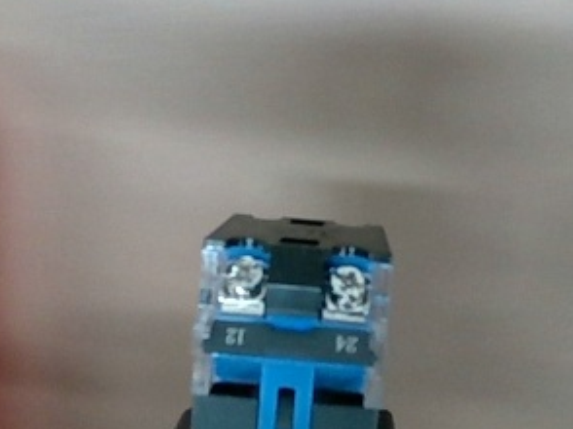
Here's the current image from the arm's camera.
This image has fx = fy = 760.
What's the distance to the contact block seen at column 289, row 326 from the camera position (cm)? Round it. Leave out the unit.
13
The contact block seen at column 289, row 326 is how far from the spot at pixel column 418, row 344 (cm)? Round it. Leave out the unit.
11
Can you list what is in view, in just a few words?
electrical component, two screw terminals, blurry beige surface
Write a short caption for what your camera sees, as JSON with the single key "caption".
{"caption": "A black and blue electrical part with two screw terminals in front of a blurry beige background"}
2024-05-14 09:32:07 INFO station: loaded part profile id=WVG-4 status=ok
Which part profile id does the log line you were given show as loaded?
The loaded part profile id is WVG-4.
What's the length of the vector from the spot at pixel column 320, row 194 to the spot at pixel column 548, row 242 (cm)? Round it. Leave out the unit.
7
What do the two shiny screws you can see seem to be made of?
silver-coloured metal
